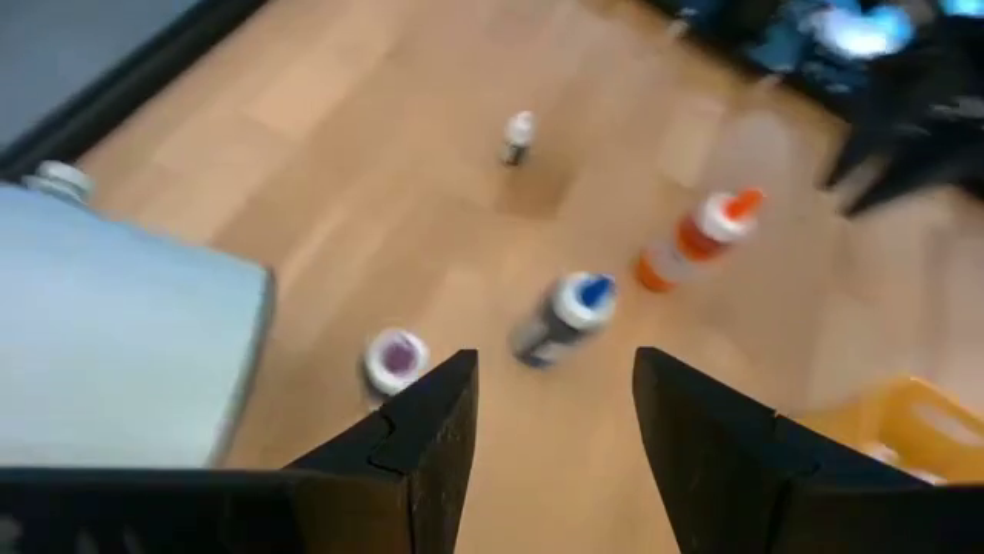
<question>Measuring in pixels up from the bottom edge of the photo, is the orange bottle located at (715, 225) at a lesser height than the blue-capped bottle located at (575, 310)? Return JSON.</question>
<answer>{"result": "no"}</answer>
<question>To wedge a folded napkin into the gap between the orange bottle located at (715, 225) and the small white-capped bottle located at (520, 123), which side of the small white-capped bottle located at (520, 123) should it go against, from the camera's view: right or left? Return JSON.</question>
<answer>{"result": "right"}</answer>
